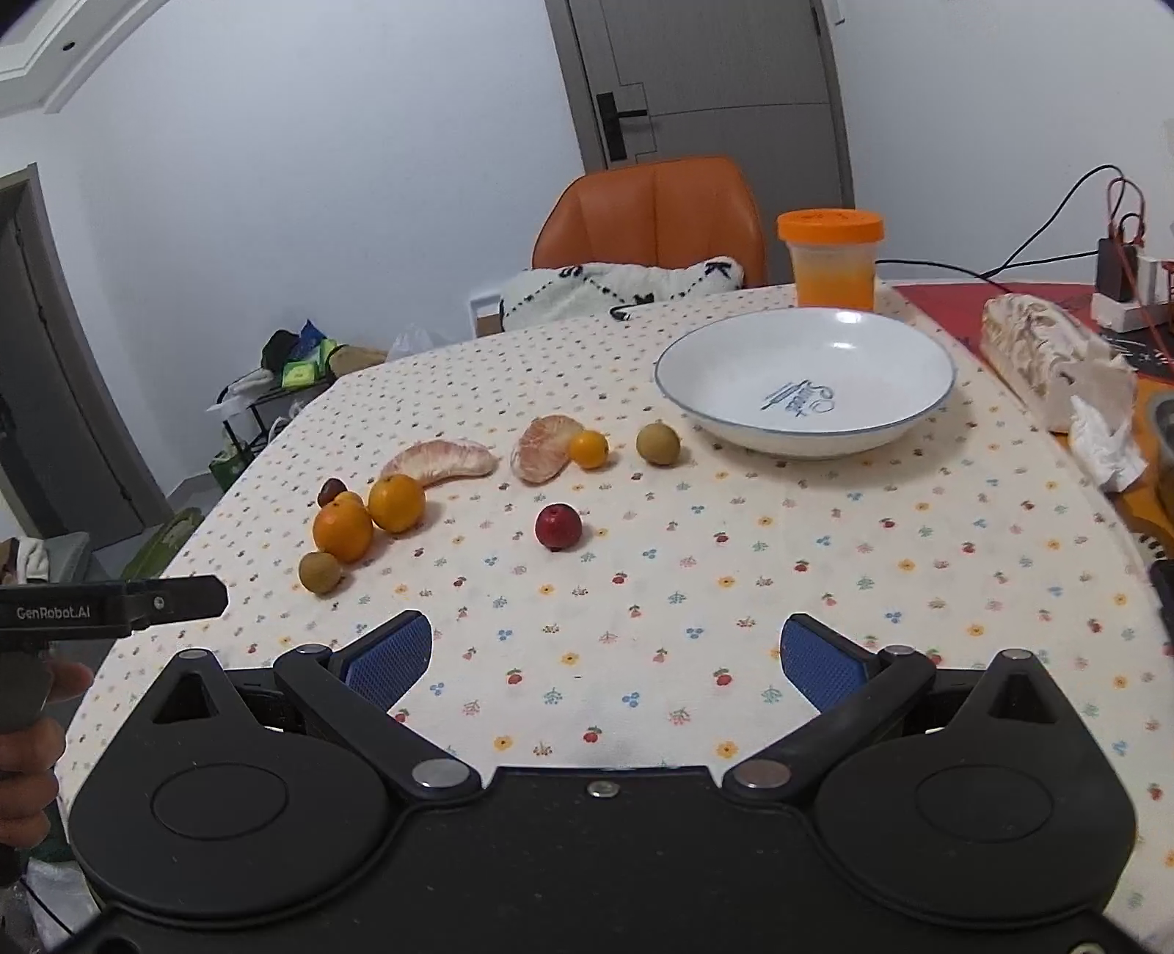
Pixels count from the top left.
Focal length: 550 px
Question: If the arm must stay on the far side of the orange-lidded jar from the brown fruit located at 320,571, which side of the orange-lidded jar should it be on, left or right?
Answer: right

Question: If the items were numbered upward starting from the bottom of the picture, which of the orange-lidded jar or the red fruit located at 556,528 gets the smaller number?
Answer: the red fruit

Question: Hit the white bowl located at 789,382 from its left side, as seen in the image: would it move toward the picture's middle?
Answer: no

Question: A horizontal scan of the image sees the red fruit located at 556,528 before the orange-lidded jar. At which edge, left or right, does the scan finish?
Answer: right

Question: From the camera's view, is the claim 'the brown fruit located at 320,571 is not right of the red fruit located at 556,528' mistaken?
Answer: no

